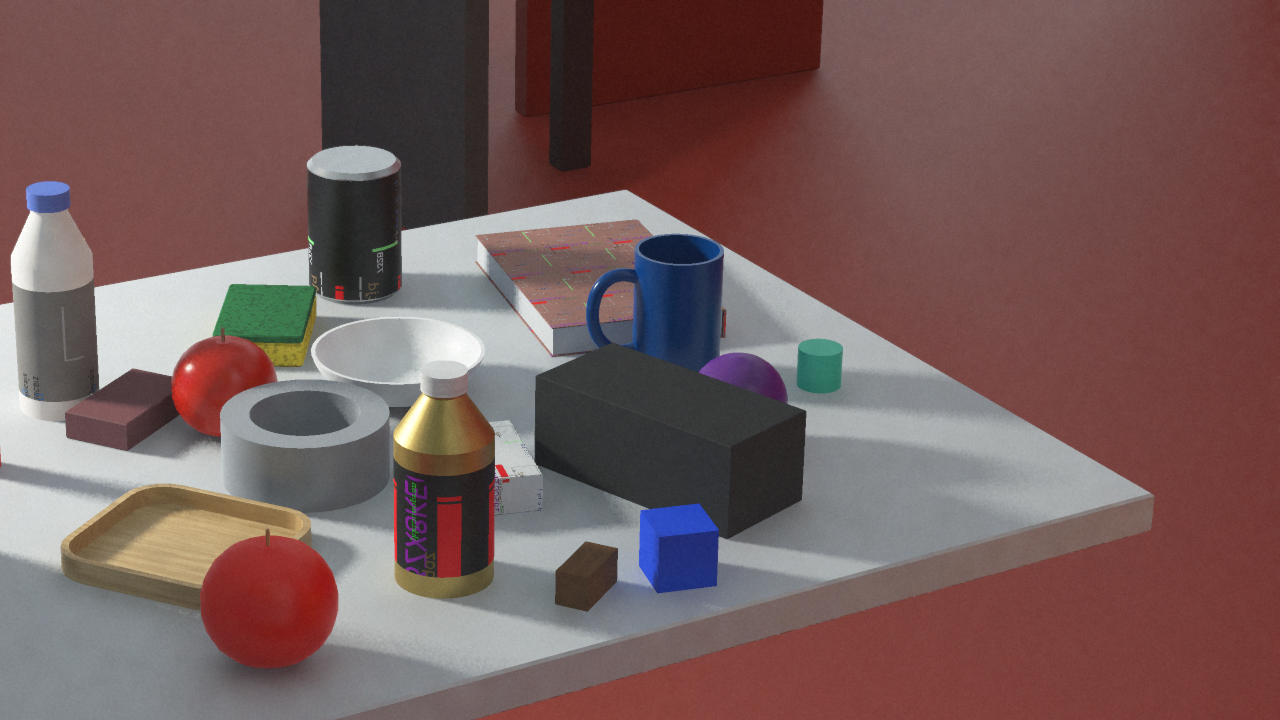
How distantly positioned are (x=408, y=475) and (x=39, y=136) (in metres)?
3.46

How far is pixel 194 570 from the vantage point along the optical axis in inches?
74.33

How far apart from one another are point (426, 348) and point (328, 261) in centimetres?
15.1

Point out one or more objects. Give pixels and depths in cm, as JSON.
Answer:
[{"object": "box", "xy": [123, 411], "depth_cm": 207.0}]

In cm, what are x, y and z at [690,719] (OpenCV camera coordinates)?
(5.8, 41.0, 333.8)

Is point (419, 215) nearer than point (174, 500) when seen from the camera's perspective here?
No

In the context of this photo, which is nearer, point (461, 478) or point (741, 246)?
point (461, 478)

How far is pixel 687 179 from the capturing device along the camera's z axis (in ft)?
16.49

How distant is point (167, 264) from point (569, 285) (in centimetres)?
239.6

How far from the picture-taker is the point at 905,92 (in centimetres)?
550.7

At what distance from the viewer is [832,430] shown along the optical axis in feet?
6.96

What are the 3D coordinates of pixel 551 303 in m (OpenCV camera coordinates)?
(-0.069, -0.044, 2.269)

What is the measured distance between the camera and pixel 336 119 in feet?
16.12

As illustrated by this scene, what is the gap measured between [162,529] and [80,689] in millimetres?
210

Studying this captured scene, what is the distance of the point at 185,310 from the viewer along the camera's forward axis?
90.57 inches

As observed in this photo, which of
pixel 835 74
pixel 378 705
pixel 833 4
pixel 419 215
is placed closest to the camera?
pixel 378 705

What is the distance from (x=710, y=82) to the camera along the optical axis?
18.042 feet

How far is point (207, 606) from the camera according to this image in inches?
68.98
